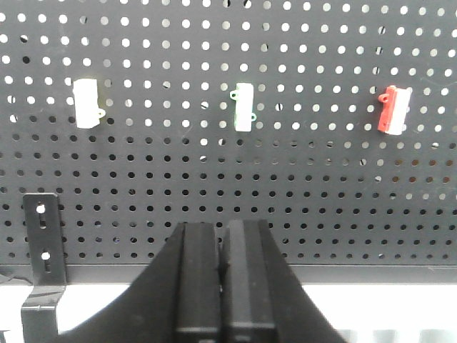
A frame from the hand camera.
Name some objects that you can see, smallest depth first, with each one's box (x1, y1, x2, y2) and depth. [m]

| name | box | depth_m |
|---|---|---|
| black metal bracket | [52, 221, 344, 343] | 0.078 |
| white plastic clip | [73, 79, 106, 129] | 0.277 |
| white plastic clip | [230, 83, 256, 131] | 0.281 |
| red plastic clip | [378, 86, 411, 135] | 0.285 |
| black pegboard | [0, 0, 457, 265] | 0.303 |
| black metal bracket | [21, 193, 66, 343] | 0.313 |

